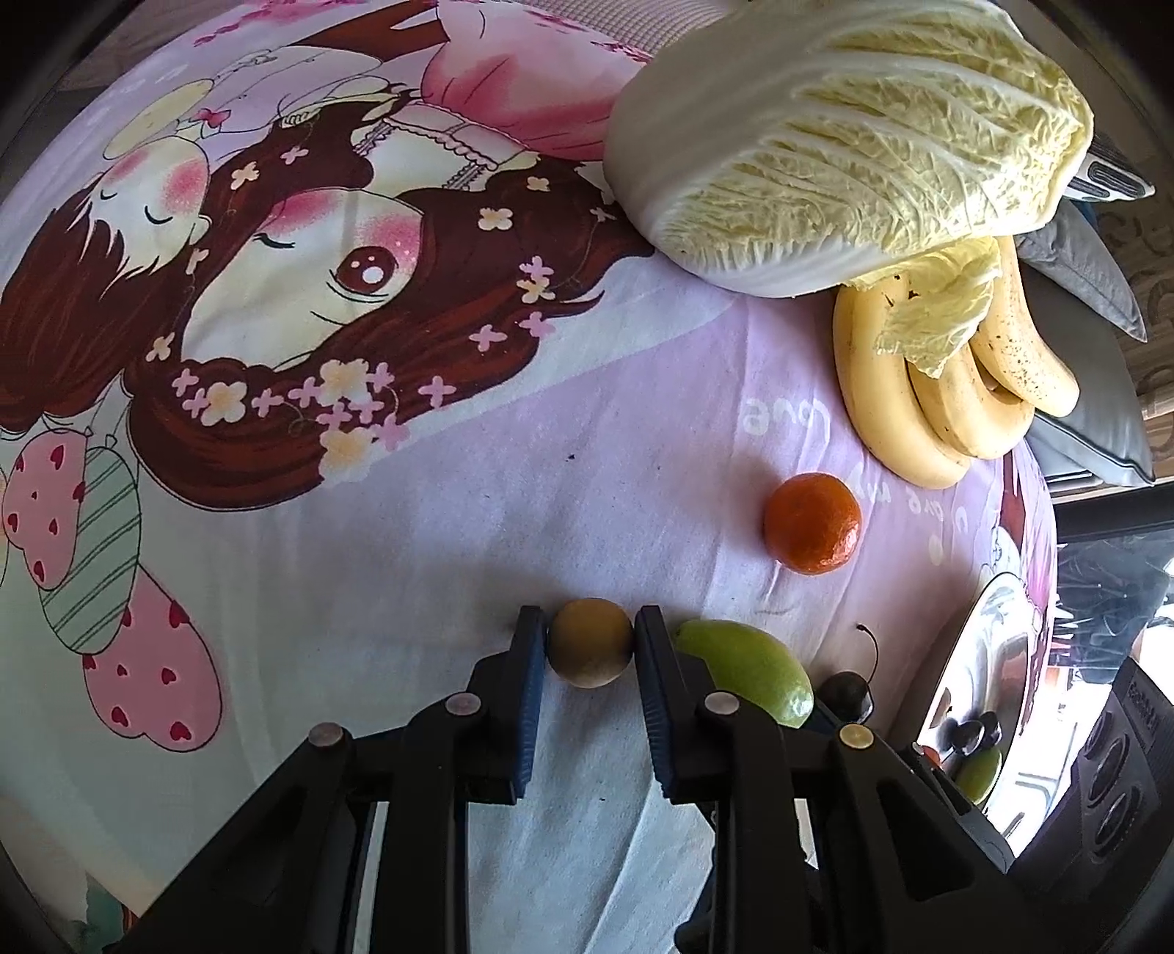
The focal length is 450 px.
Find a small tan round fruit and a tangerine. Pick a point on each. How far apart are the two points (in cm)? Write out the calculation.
Small tan round fruit: at (588, 647), depth ~ 11.9 cm
Tangerine: at (813, 518), depth ~ 14.0 cm
Offset across the image ~ 8.4 cm
Depth offset = 14.0 - 11.9 = 2.1 cm
Total distance = sqrt(offset across the image**2 + depth offset**2) = sqrt(8.4**2 + 2.1**2) = 8.7 cm
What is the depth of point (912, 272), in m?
0.10
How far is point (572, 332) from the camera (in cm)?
14.3
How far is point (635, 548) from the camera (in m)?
0.14
